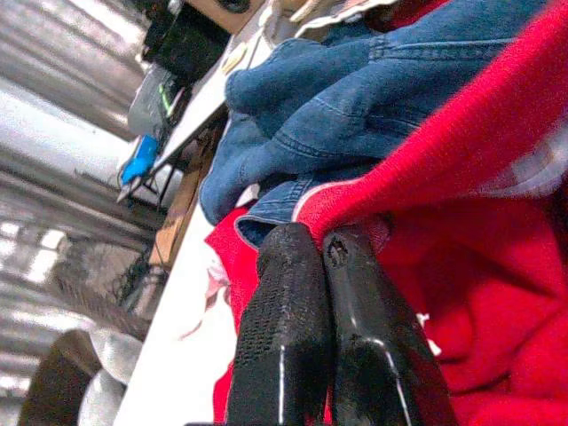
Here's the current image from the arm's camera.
1. Give me the range from the camera to the point at <543, 362>. Tell me briefly.
Maybe 5.0 inches.
2. Check if the point at <229, 103> is closer to camera than the point at <413, 93>.
no
3. From the camera, how far is the point at <490, 92>? Tell me briefly.
Close to 2.4 inches.
4. What's the z-distance of the point at <319, 53> from the camera? Tell me briefly.
Somewhere near 9.9 inches.
5. Is the point at <292, 295> further away from the camera than the point at <358, 46>?
no
